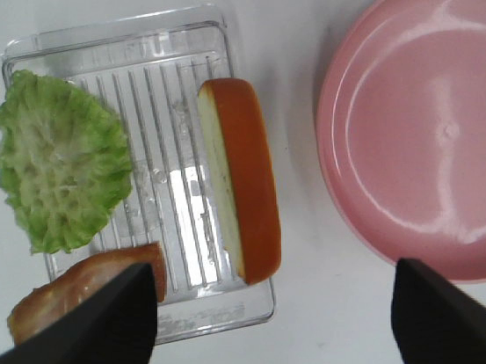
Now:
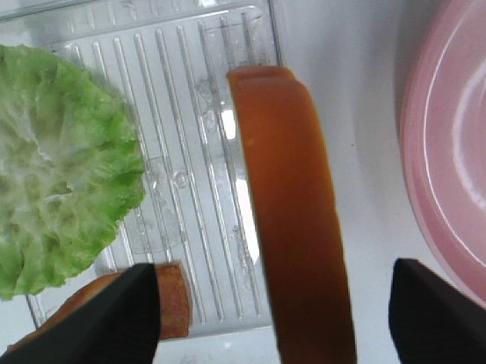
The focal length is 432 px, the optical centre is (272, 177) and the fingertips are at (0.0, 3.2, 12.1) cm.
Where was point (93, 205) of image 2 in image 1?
[92, 196]
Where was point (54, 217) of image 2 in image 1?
[64, 202]
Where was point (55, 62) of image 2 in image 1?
[69, 89]
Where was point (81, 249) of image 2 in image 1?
[82, 229]
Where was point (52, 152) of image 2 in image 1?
[64, 154]
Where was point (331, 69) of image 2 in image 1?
[269, 95]
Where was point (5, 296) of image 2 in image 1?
[37, 246]
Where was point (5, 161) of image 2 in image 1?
[35, 155]
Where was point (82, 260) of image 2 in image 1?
[82, 238]
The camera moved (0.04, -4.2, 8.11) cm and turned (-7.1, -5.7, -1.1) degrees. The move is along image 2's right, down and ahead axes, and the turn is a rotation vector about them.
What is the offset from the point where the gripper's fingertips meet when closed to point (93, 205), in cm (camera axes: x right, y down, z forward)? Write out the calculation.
Match in image 1: (92, 196)
Lens distortion: small
With the camera's turn undone = (92, 196) rotated by (7.1, 5.7, 1.1) degrees = (140, 140)
Parallax in y = 140 - 205 = -65 px
Pixels from centre = 140 - 177 = -37 px
Depth = (focal length * move down - pixels from centre * move ahead) / parallax = (432 * (-4.2) - (-37) * 8.11) / (-65) = (-1814.4 - (-300.07)) / (-65) = -1514.33 / (-65) = 23.3 cm
Right of the camera = (x - centre x) * depth / focal length = (93 - 272) * 23.3 / 432 = -9.7 cm
Down from the camera = (y - centre y) * depth / focal length = (205 - 177) * 23.3 / 432 = 1.5 cm
Offset = (right, down, depth) - fingertips = (-9.7, 1.5, 23.3) - (0.0, 3.2, 12.1) = (-9.7, -1.7, 11.2) cm
Between the fingers? no
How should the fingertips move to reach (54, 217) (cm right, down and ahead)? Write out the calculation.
Match in image 1: (64, 202)
Lens distortion: small
With the camera's turn undone = (64, 202) rotated by (7.1, 5.7, 1.1) degrees = (115, 145)
Parallax in y = 145 - 217 = -72 px
Pixels from centre = 145 - 177 = -32 px
Depth = (focal length * move down - pixels from centre * move ahead) / parallax = (432 * (-4.2) - (-32) * 8.11) / (-72) = (-1814.4 - (-259.52)) / (-72) = -1554.88 / (-72) = 21.6 cm
Right of the camera ~ -10.7 cm
Down from the camera ~ 2.0 cm
Offset = (right, down, depth) - fingertips = (-10.7, 2.0, 21.6) - (0.0, 3.2, 12.1) = (-10.7, -1.2, 9.5) cm
Between the fingers? no
